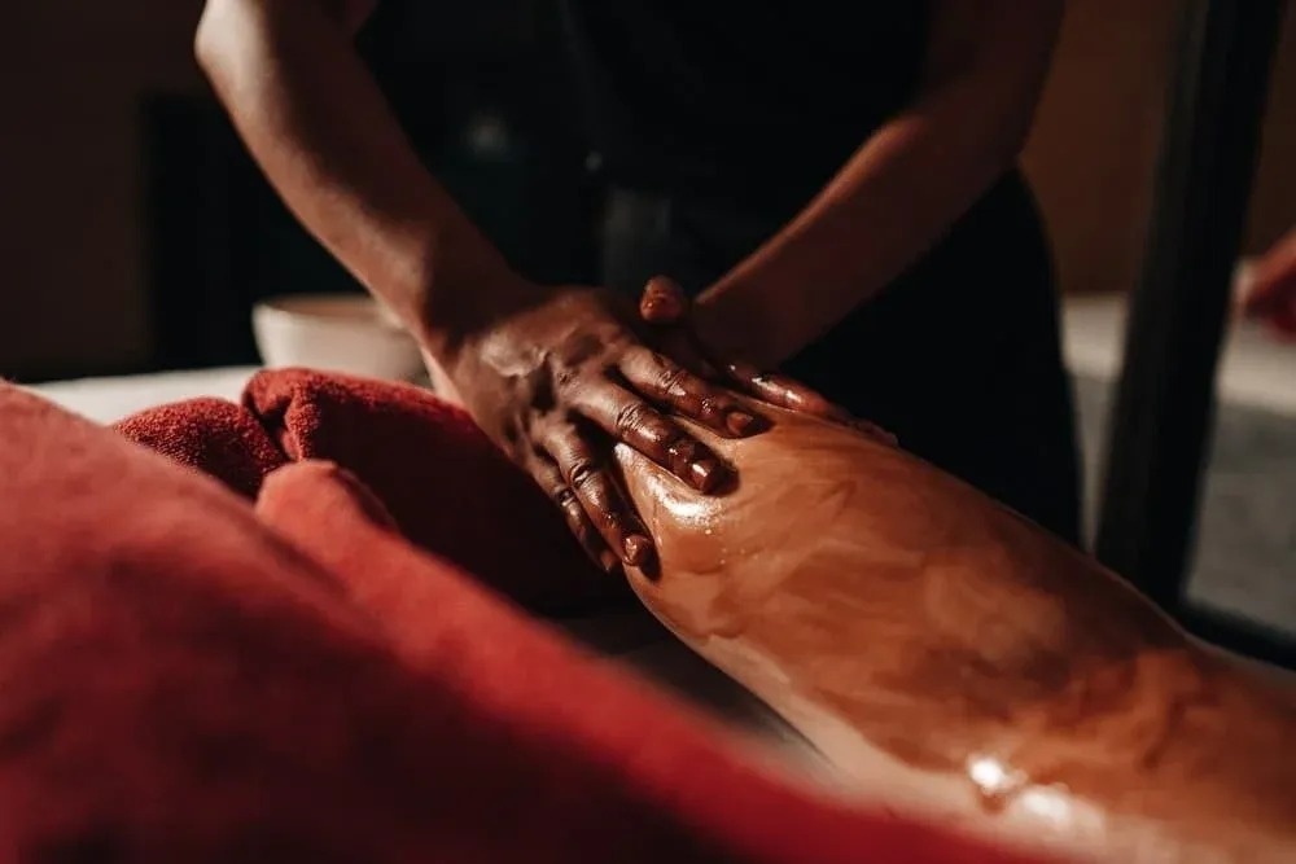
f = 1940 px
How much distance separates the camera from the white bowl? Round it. around 153cm
